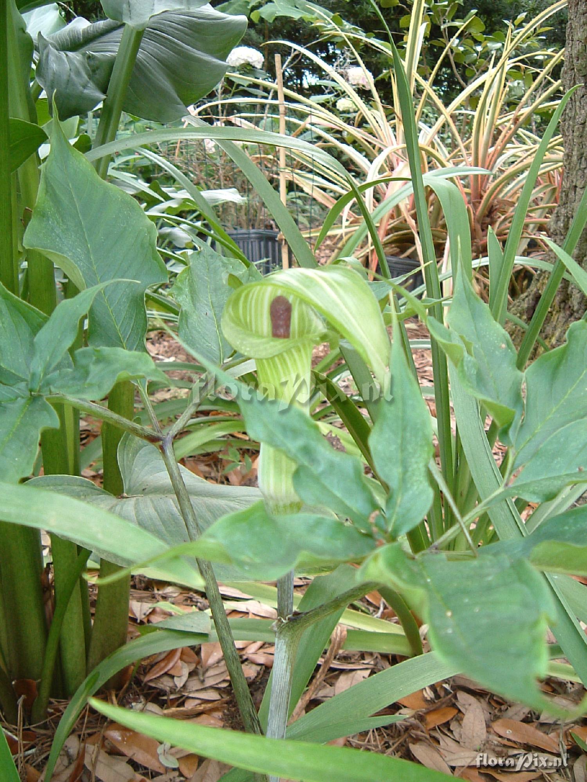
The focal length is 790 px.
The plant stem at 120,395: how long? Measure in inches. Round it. roughly 24 in
